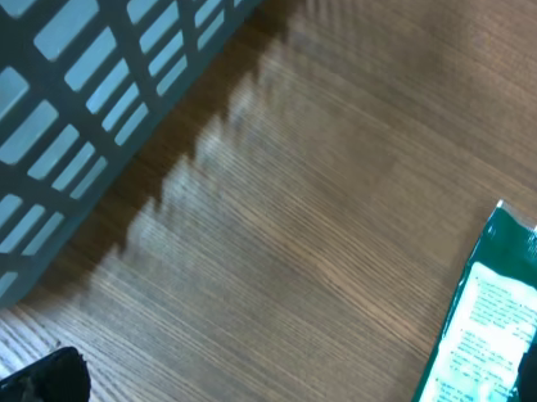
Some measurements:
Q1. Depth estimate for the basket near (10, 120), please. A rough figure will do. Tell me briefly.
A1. About 15 centimetres.

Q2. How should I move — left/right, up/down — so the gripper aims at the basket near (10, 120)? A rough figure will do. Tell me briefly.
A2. 10 centimetres left and 4 centimetres up should do it.

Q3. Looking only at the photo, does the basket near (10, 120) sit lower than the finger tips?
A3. No.

